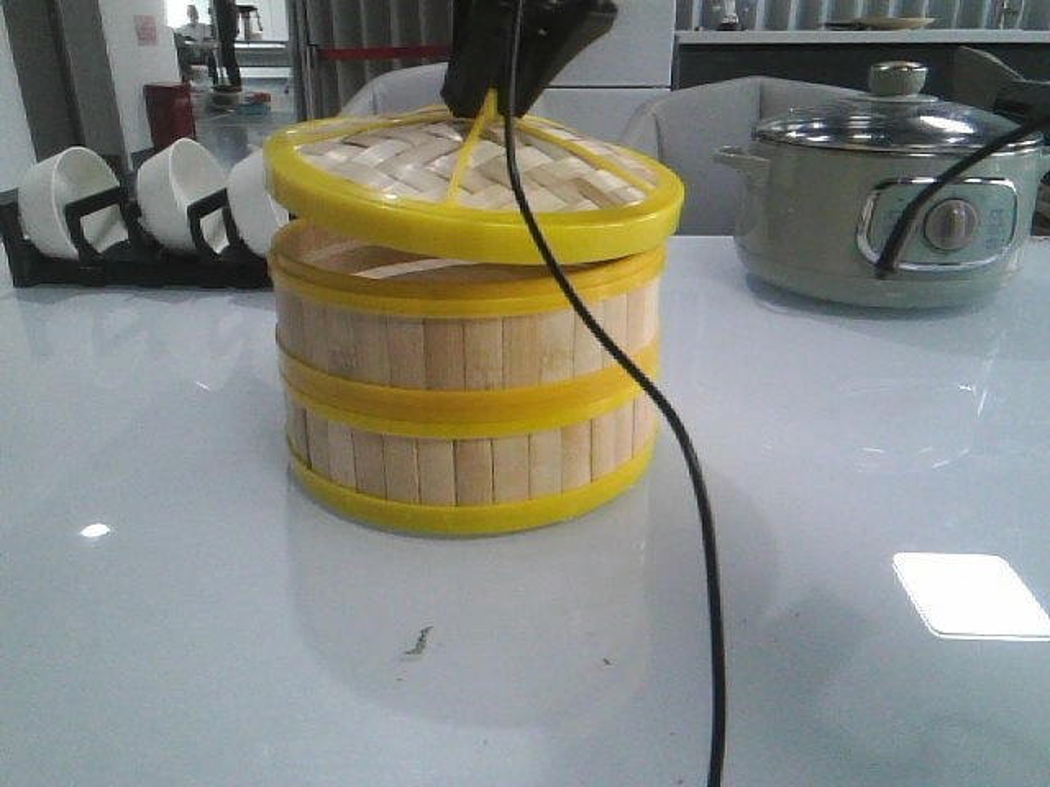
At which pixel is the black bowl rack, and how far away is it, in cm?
(109, 248), 84.6 cm
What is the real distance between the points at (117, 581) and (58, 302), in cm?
48.9
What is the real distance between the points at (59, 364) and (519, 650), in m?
0.463
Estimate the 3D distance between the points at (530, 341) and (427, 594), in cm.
12.4
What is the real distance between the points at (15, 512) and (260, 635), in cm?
18.4
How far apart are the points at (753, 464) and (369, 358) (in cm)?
23.4
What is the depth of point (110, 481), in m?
0.456
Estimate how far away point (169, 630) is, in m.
0.344
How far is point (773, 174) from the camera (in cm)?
69.7
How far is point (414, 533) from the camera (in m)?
0.404
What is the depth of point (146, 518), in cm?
42.2
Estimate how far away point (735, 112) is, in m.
1.110
